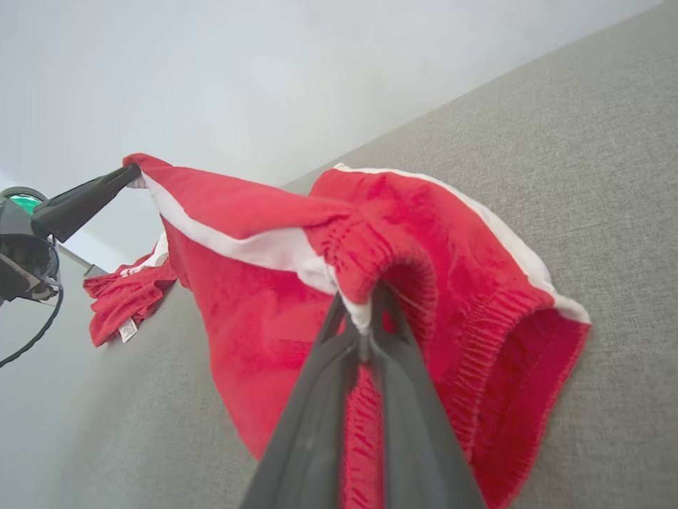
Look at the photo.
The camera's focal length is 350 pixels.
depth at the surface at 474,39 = 465 mm
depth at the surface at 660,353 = 111 mm
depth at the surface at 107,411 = 402 mm
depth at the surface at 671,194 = 143 mm
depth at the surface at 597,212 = 161 mm
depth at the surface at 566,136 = 209 mm
